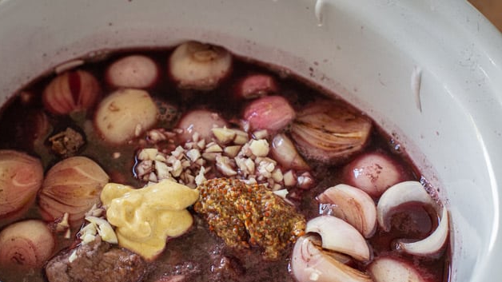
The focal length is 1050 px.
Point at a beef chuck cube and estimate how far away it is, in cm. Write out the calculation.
Pixel: (93, 269)
Endpoints: (46, 274), (145, 264)
Apparent span = √((145 − 46)² + (274 − 264)²) = 100 px
True span ≈ 4.8 cm
Distance = focal length × true span / apparent span = 1050 × 4.8 / 100 = 50.4 cm
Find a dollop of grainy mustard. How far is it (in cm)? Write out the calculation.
Pixel: (249, 216)
Endpoints: (199, 194), (298, 236)
Apparent span = √((298 − 199)² + (236 − 194)²) = 108 px
True span ≈ 5.4 cm
Distance = focal length × true span / apparent span = 1050 × 5.4 / 108 = 52.5 cm
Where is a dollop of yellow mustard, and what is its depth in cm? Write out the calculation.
Pixel: (149, 214)
Endpoints: (106, 218), (188, 211)
Apparent span = √((188 − 106)² + (218 − 211)²) = 82 px
True span ≈ 4.1 cm
Distance = focal length × true span / apparent span = 1050 × 4.1 / 82 = 52.5 cm
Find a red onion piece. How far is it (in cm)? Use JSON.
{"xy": [5, 181], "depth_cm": 54.6}
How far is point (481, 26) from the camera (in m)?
0.53
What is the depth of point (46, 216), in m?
0.54
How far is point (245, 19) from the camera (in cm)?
60.0
